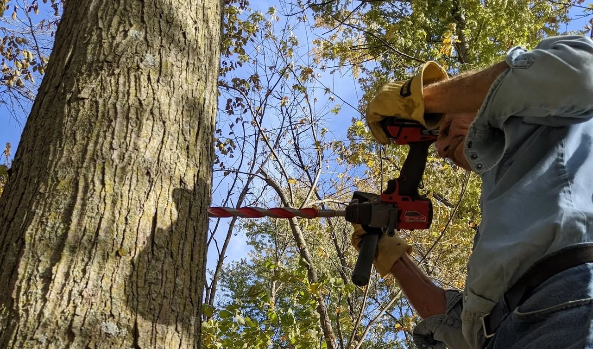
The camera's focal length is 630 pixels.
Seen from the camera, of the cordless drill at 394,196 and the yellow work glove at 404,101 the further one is the cordless drill.
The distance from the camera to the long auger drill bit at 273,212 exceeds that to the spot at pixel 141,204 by 29.6 cm.
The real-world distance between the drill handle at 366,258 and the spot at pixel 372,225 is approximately 6.2 cm.
